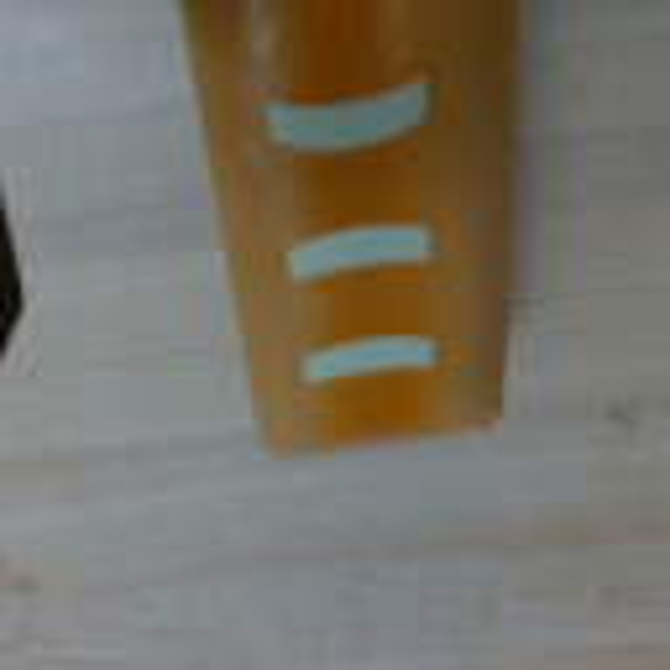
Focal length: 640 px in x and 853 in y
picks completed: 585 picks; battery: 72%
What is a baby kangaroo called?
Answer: A joey
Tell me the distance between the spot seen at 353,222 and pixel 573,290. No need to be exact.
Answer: 6 centimetres
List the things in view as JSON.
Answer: ["orange tapered object", "pale strips", "light wood-grain surface", "dark shape at left edge"]
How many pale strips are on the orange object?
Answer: There are three pale strips on it.
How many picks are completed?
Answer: 585 picks
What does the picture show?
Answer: A translucent orange, tapered object with pale strips across it, over a light wood-grain surface, with a dark shape at the left edge.
